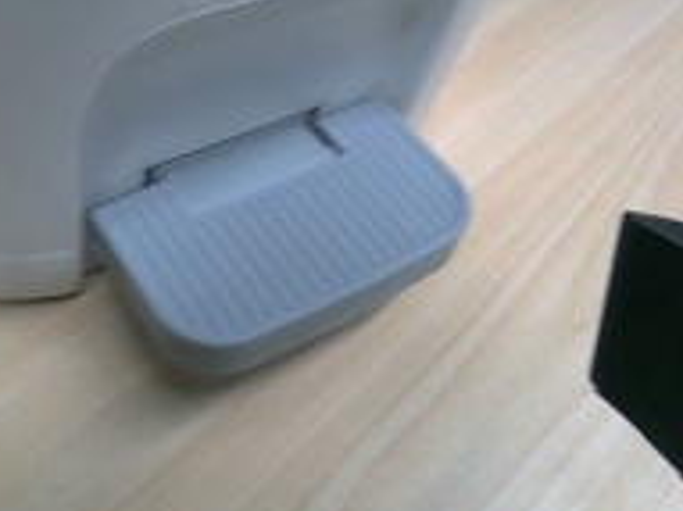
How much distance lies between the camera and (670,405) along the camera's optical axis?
94mm

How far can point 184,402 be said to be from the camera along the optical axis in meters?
0.15

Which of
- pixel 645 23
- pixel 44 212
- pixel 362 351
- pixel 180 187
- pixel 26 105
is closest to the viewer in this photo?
pixel 26 105

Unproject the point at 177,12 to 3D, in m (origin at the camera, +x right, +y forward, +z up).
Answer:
(-0.022, 0.101, 0.033)

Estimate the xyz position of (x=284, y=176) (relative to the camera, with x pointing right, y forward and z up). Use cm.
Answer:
(-1.2, 15.5, 1.6)

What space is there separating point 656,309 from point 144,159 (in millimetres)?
88

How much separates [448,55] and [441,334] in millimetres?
60

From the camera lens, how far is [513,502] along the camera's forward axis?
0.526ft

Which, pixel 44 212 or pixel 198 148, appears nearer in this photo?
pixel 44 212

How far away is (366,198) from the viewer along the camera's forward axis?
0.15 m

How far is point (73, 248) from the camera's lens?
0.456 feet

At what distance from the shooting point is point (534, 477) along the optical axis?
16.5 centimetres

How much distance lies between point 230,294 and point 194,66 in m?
0.04

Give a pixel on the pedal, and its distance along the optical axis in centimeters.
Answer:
(284, 234), 14.7 centimeters

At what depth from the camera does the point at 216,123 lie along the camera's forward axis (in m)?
0.15

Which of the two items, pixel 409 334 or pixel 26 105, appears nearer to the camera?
pixel 26 105

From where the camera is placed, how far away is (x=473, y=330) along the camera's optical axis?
0.18 meters

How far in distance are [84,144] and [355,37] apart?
5.9 cm
